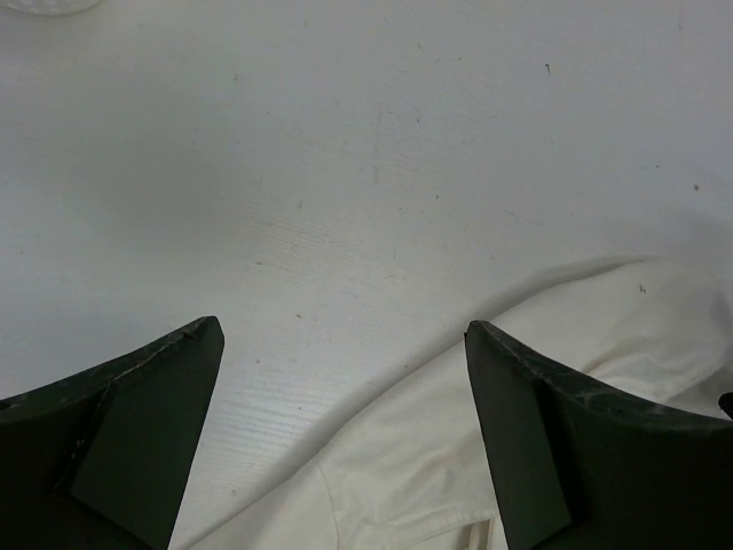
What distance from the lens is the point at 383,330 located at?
0.35m

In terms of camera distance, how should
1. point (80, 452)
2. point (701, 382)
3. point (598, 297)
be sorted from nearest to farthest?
point (80, 452) < point (598, 297) < point (701, 382)

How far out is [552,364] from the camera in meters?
0.10

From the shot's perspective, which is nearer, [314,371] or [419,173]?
[314,371]

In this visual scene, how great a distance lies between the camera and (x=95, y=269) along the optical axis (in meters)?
0.29

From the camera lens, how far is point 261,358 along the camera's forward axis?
1.054ft

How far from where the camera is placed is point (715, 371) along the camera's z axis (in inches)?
17.89

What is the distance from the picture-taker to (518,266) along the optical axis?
0.39 m

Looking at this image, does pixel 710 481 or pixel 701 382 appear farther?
pixel 701 382

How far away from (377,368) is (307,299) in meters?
0.08

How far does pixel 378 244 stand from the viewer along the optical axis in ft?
1.14

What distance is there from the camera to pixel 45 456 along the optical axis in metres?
0.07

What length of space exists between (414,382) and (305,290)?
108 mm

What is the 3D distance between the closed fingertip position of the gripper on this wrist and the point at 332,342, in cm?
19.1

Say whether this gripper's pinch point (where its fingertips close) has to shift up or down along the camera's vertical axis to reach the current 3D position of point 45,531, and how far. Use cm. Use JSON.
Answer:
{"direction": "down", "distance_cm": 2.4}

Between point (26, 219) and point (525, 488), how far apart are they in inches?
12.41

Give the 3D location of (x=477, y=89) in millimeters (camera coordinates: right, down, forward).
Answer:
(100, -159, 376)

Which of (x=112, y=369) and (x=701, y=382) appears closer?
(x=112, y=369)

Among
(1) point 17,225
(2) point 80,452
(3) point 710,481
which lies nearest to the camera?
(3) point 710,481

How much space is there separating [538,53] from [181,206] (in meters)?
0.33

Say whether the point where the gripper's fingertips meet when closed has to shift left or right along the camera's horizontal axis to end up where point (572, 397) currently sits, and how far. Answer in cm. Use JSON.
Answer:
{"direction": "right", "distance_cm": 4.5}

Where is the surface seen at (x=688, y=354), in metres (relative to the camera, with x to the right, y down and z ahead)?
(0.332, 0.076, 0.446)

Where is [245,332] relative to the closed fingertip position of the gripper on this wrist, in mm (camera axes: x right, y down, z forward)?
(-74, 21, 169)

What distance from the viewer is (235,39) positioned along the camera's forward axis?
0.32 meters

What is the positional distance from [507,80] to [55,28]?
33.8 centimetres

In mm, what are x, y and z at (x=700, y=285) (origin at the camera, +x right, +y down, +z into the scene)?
(349, 7, 452)

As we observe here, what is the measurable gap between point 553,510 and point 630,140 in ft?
1.46
